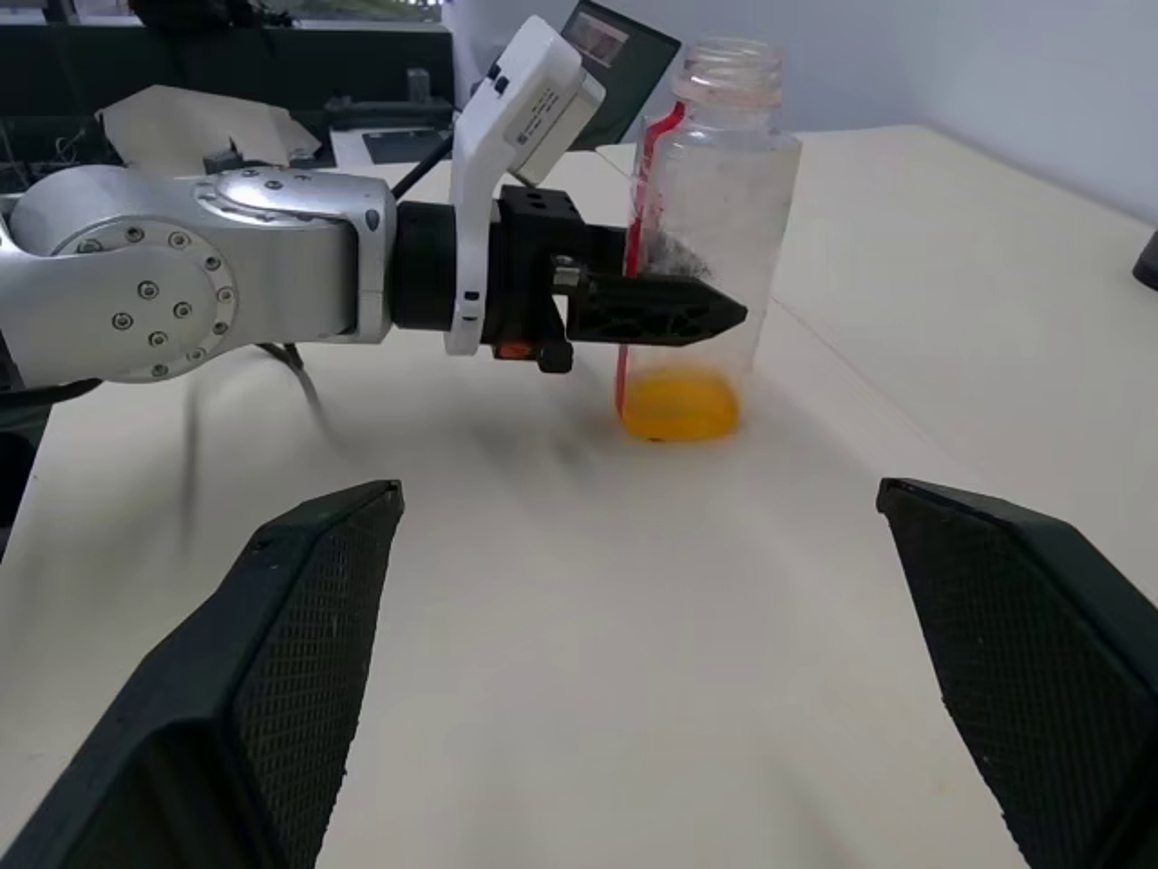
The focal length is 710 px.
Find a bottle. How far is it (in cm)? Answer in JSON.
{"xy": [717, 167], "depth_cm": 24.9}
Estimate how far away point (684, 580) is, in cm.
25.8
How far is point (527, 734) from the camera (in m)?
0.209
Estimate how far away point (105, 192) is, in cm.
21.7
